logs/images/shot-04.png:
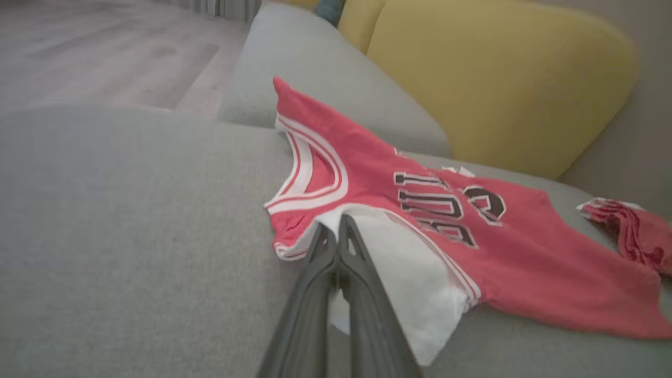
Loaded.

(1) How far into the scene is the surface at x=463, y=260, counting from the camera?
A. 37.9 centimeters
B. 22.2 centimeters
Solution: B. 22.2 centimeters
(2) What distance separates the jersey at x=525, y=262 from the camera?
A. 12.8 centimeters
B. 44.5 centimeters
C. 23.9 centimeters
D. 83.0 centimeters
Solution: C. 23.9 centimeters
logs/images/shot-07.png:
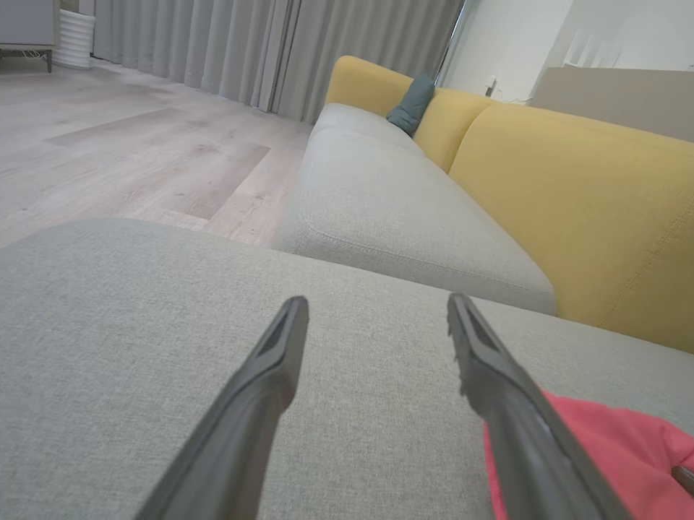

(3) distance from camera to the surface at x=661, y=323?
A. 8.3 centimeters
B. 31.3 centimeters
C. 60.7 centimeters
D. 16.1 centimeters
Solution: C. 60.7 centimeters
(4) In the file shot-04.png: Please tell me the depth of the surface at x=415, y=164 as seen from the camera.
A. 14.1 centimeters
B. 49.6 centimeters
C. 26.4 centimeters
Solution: C. 26.4 centimeters
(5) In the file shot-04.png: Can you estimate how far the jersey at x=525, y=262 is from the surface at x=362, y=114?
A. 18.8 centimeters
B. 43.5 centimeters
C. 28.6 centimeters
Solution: B. 43.5 centimeters
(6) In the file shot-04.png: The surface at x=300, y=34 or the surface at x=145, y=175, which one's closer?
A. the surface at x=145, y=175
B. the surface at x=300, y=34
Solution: A. the surface at x=145, y=175
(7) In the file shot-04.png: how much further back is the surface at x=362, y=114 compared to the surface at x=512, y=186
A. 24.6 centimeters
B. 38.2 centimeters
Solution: A. 24.6 centimeters
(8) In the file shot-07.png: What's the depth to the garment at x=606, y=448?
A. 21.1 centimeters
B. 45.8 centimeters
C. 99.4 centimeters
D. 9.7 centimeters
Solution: A. 21.1 centimeters
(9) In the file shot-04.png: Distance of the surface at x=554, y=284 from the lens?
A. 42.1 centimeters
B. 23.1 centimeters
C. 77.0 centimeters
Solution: B. 23.1 centimeters
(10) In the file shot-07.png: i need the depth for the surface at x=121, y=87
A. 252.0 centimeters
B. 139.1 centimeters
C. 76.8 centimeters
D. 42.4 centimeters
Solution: A. 252.0 centimeters
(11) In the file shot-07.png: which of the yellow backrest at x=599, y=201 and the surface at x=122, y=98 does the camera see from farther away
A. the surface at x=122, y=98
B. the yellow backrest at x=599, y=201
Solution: A. the surface at x=122, y=98
